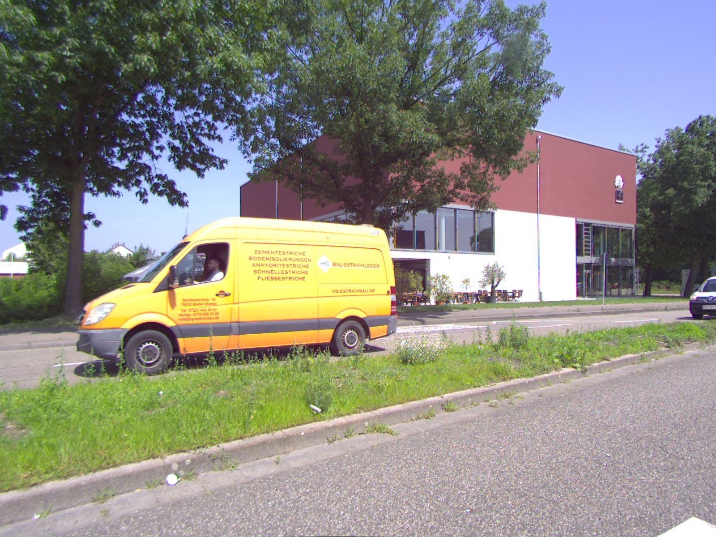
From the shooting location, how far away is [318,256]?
8.41m

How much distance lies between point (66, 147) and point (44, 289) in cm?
1468

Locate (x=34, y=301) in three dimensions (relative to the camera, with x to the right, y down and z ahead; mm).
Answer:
(-14929, 1489, 19751)

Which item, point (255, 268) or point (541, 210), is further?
point (541, 210)

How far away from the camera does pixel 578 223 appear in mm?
42841

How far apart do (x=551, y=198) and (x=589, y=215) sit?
5.64m

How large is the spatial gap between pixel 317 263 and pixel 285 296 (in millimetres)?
900

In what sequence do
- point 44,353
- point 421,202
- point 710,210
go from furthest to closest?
1. point 710,210
2. point 421,202
3. point 44,353

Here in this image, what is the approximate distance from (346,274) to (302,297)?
105cm

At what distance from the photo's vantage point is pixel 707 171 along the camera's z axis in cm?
3647

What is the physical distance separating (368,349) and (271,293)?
2403 millimetres

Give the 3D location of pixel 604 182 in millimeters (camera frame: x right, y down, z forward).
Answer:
(24446, -8199, 44833)

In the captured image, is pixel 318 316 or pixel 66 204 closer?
pixel 318 316

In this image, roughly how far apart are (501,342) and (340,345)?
3508 millimetres

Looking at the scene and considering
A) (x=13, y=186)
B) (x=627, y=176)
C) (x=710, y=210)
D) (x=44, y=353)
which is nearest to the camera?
(x=44, y=353)

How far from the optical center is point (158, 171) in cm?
1535

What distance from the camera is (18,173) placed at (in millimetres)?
13281

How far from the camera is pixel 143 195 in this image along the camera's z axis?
585 inches

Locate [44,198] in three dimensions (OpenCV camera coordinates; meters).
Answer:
(-11.51, -2.46, 15.71)

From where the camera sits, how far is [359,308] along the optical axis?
8.77 meters

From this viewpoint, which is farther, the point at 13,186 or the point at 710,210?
the point at 710,210

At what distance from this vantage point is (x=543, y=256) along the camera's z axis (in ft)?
130

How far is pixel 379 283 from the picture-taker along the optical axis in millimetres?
9088
